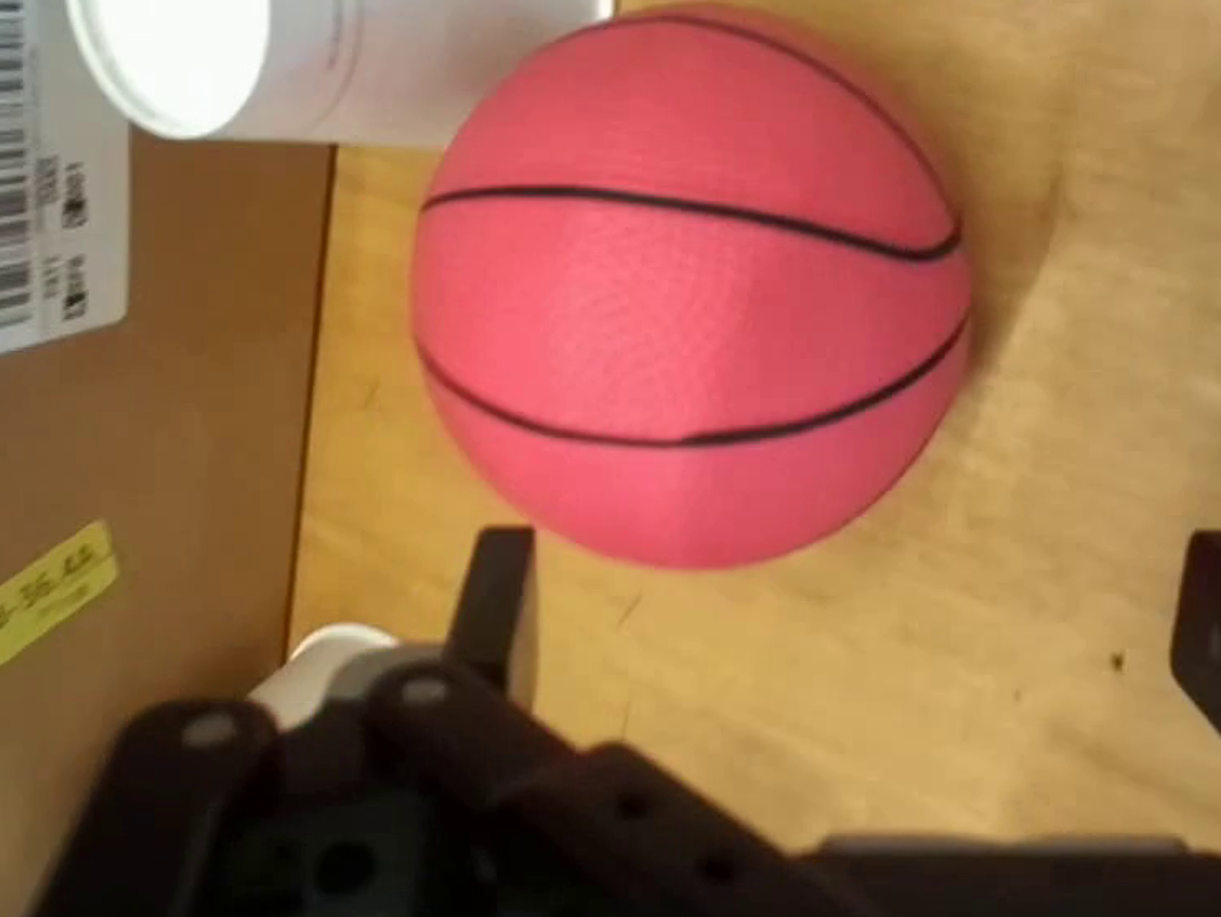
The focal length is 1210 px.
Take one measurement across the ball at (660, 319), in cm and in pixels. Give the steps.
Physical size ≈ 10.7 cm
Edge pixels: (495, 485), (884, 96)
Size in the image = √((884 - 495)² + (485 - 96)²) = 550 px
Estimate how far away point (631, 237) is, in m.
0.211
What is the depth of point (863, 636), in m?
0.331
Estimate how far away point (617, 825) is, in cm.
8.9
